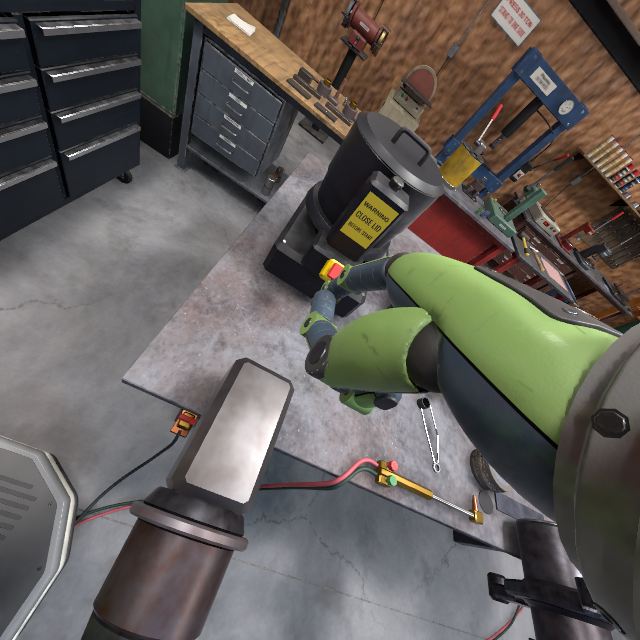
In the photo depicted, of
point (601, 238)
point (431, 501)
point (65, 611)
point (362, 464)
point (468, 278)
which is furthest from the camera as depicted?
point (601, 238)

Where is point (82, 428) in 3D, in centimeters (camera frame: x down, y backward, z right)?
(42.9, -107.2, -93.9)

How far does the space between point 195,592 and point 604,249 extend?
15.887 ft

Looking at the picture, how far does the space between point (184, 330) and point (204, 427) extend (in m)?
0.259

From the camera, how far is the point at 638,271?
156.31 inches

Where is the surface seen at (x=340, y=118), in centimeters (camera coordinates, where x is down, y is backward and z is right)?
(-118.4, -159.3, 12.0)

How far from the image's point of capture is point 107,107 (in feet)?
3.844

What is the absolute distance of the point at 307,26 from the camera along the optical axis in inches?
118.09

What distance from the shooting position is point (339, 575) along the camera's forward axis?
4.210ft

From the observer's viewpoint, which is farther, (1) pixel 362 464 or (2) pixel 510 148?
(2) pixel 510 148

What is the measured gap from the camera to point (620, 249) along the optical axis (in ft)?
12.477

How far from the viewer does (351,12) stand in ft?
8.289

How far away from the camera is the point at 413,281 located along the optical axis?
0.314 ft

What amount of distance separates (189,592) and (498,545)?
836 millimetres

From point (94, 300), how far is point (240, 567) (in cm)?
135.8

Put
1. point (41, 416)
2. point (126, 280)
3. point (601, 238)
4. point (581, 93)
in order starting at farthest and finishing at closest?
point (601, 238) → point (581, 93) → point (126, 280) → point (41, 416)

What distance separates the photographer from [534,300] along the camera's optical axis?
6.4cm

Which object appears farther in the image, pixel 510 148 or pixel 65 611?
pixel 510 148

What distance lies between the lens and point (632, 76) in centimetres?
265.9

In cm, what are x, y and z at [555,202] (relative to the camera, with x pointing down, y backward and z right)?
(-156.6, -361.3, 313.8)

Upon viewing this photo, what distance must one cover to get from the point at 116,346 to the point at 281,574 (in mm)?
1254

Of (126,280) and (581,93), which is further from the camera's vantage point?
(581,93)

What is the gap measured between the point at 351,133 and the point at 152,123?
1895mm
